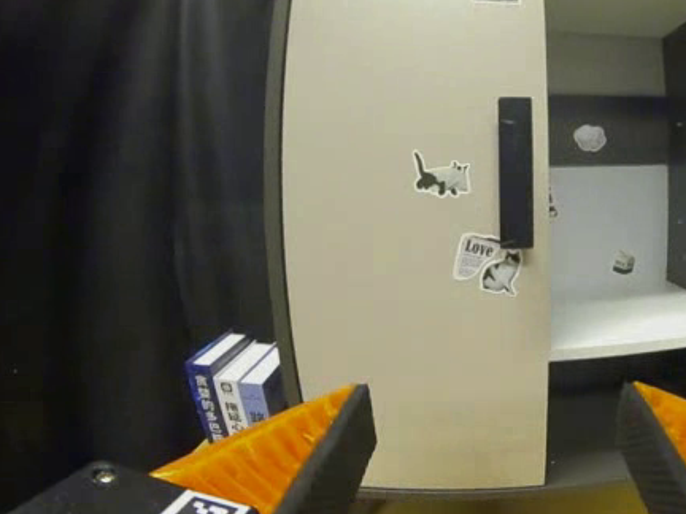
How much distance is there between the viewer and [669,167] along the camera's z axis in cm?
64.0

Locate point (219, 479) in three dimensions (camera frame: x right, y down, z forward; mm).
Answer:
(-33, 60, 108)

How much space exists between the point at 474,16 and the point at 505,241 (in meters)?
0.24

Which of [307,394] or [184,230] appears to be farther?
[184,230]

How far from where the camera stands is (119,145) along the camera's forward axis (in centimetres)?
83.0

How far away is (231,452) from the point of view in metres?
0.12

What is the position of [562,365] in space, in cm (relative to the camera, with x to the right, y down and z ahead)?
(36.4, 22.7, 80.8)

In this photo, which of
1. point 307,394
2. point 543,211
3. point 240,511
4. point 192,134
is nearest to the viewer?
point 240,511

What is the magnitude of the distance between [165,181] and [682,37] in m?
0.94

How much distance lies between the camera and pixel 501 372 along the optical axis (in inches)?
18.84

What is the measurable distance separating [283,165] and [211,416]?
1.413ft

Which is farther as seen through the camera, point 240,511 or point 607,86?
point 607,86

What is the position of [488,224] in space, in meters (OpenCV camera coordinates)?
(0.130, -0.032, 0.441)

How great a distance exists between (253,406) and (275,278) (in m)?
0.25

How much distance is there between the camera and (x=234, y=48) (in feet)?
3.03

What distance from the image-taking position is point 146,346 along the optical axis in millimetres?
906

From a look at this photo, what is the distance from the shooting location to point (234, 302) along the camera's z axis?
1028 mm

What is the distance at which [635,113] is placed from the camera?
0.65m

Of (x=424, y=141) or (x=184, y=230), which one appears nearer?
(x=424, y=141)

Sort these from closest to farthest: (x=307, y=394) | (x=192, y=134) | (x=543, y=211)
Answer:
(x=543, y=211)
(x=307, y=394)
(x=192, y=134)

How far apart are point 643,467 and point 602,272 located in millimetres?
689

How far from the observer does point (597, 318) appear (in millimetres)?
562

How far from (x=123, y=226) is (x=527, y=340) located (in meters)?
0.71
